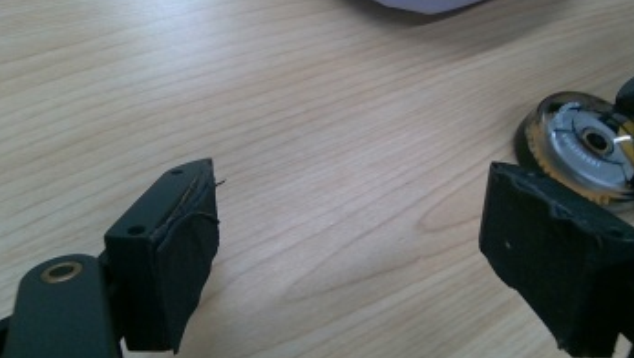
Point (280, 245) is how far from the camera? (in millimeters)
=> 120 millimeters.
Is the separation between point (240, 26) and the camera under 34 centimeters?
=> Yes.
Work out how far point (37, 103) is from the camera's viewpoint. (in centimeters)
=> 13.2 centimeters.
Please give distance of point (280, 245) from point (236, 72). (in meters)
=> 0.074 meters.
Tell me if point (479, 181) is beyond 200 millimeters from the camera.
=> No.
